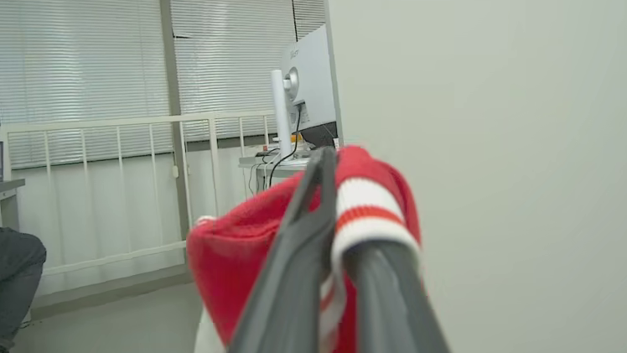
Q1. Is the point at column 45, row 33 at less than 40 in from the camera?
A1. no

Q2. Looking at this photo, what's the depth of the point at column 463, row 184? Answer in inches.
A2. approximately 28.4 in

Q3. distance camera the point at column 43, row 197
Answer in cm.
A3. approximately 221.1 cm

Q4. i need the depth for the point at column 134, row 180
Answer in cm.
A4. approximately 237.2 cm

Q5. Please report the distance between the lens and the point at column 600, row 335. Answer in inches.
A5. approximately 21.6 in

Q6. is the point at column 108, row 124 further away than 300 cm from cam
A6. no

